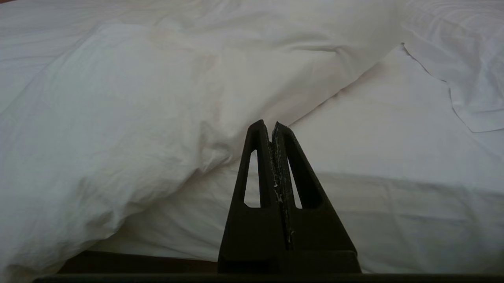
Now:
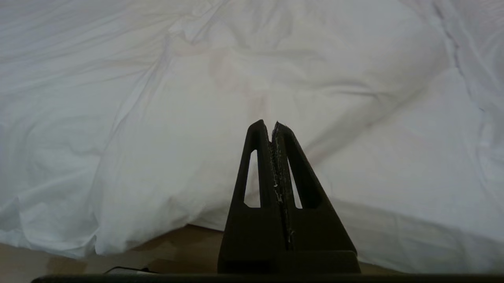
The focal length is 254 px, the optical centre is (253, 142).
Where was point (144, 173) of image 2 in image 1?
[45, 150]
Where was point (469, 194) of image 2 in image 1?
[461, 148]
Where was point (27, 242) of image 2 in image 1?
out of view
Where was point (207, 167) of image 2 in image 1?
[137, 132]
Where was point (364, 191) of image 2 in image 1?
[344, 157]
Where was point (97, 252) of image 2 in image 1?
out of view
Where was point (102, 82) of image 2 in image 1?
[15, 70]
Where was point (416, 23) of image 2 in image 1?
out of view
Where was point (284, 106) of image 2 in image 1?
[236, 64]
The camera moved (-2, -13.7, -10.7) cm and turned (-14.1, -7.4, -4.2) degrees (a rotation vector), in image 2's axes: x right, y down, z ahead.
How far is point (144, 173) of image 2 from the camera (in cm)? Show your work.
Match in image 1: (45, 150)
Lens distortion: small
With the camera's turn undone = (45, 150) rotated by (14.1, 7.4, 4.2) degrees = (92, 75)
Shift in y = 75 - 173 = -98 px
Pixels from centre = 75 - 142 = -67 px
Depth = (focal length × move down - pixels from centre × move ahead) / shift = (254 × (-13.7) - (-67) × (-10.7)) / (-98) = (-3479.8 - 716.9) / (-98) = -4196.7 / (-98) = 42.8 cm
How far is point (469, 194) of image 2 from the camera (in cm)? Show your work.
Match in image 1: (461, 148)
Lens distortion: small
With the camera's turn undone = (461, 148) rotated by (14.1, 7.4, 4.2) degrees = (529, 100)
Shift in y = 100 - 194 = -94 px
Pixels from centre = 100 - 142 = -42 px
Depth = (focal length × move down - pixels from centre × move ahead) / shift = (254 × (-13.7) - (-42) × (-10.7)) / (-94) = (-3479.8 - 449.4) / (-94) = -3929.2 / (-94) = 41.8 cm
